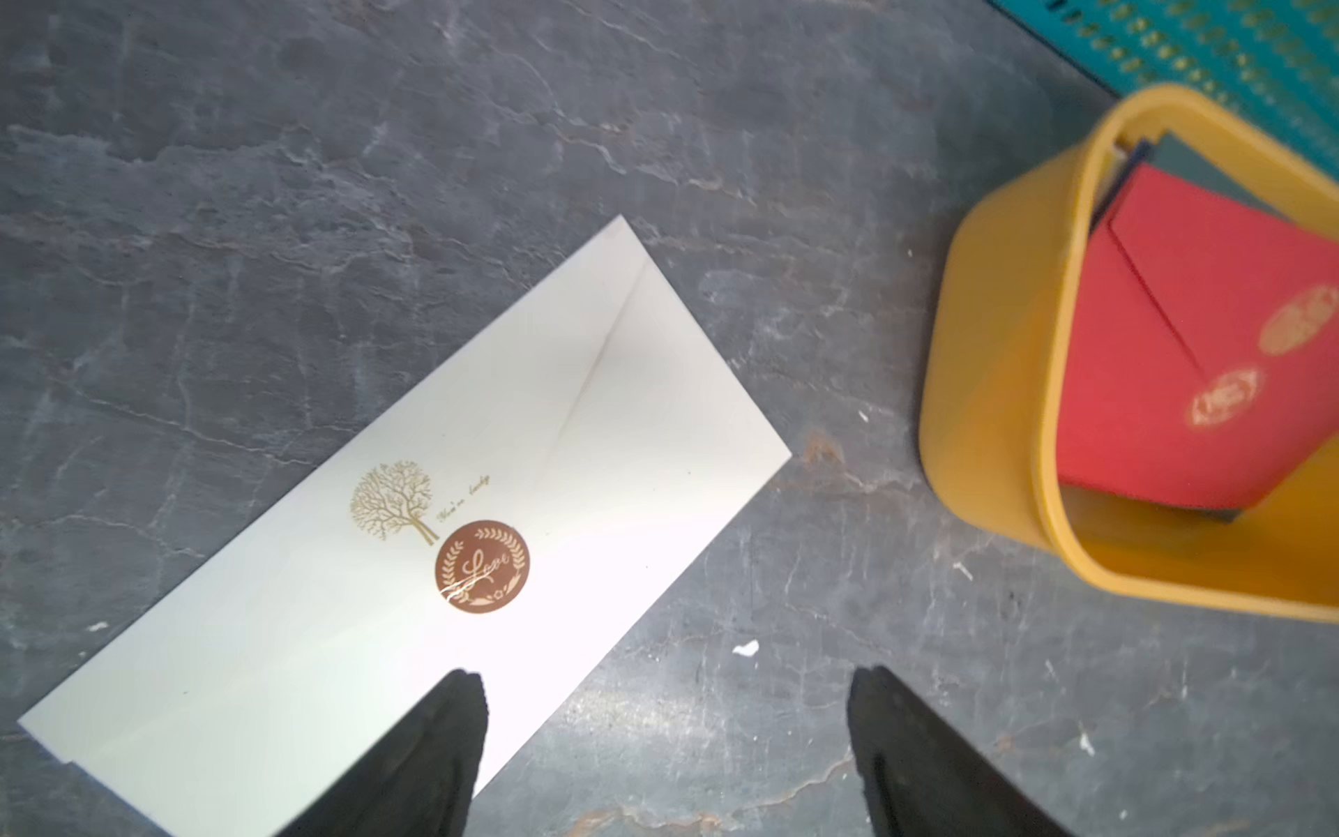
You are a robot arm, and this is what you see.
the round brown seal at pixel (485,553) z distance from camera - 16.1 cm
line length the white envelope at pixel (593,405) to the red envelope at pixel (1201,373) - 22.1 cm
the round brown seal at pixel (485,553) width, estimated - 3.0 cm
